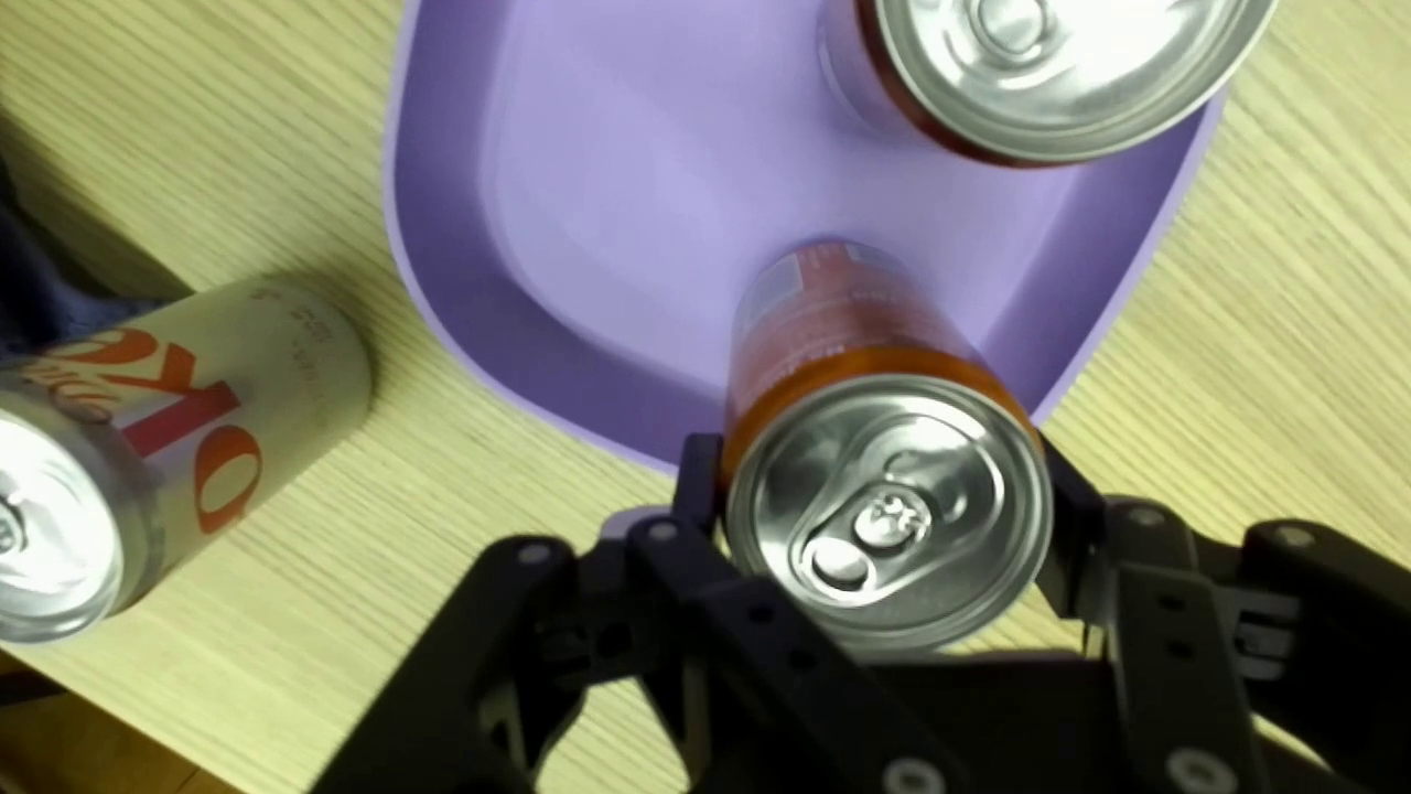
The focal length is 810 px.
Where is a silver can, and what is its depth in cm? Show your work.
Position in the image: (275, 376)
Opposite edges: (121, 325), (204, 549)
Size in the image = √((204 - 121)² + (549 - 325)²) = 239 px
True size ≈ 5.3 cm
Distance from the camera = focal length × true size / size in the image = 810 × 5.3 / 239 = 18.0 cm
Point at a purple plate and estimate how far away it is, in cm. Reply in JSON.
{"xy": [617, 199], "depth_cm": 22.1}
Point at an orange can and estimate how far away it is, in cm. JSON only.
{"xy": [882, 440], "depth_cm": 12.8}
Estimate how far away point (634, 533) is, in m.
0.124
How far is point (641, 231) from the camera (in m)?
0.223
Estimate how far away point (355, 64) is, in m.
0.218
